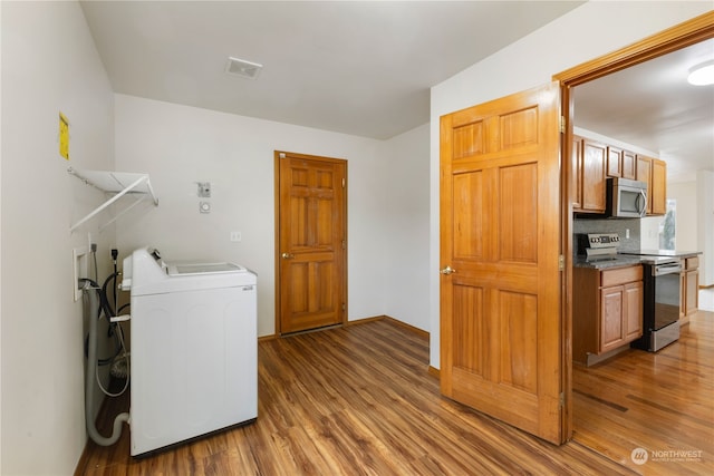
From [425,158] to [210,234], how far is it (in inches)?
98.6

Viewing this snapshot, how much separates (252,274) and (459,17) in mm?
1987

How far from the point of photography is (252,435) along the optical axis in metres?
1.93

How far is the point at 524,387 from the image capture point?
6.31ft

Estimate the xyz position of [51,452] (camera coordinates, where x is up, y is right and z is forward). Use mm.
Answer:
(-871, -1241, 1279)

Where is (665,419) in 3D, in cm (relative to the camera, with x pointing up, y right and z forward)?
(-119, 202, 205)

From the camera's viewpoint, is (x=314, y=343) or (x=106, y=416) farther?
(x=314, y=343)

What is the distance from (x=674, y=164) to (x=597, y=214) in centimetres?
397

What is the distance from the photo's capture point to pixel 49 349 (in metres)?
1.29

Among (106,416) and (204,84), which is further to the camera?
(204,84)

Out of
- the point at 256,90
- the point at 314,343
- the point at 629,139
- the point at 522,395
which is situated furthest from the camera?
the point at 629,139

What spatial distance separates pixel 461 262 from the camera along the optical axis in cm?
223

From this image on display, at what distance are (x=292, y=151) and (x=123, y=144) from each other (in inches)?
63.7

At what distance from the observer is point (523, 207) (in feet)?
6.30

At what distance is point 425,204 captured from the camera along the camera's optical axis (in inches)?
145

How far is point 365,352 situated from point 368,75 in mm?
2578

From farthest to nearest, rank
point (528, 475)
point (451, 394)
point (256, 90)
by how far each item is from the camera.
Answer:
point (256, 90) > point (451, 394) > point (528, 475)

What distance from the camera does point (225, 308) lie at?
1.93 m

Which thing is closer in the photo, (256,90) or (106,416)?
(106,416)

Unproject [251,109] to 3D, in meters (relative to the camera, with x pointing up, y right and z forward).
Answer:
(1.31, -1.08, 3.21)

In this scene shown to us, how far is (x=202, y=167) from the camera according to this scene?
320 centimetres

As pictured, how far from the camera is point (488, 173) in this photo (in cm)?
207

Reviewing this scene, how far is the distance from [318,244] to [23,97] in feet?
9.73
